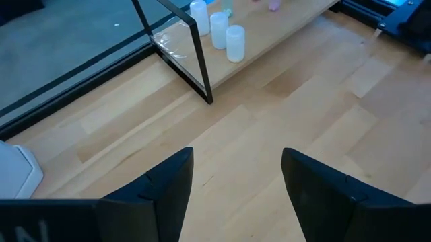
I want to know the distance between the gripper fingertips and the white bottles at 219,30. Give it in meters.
0.341 meters.

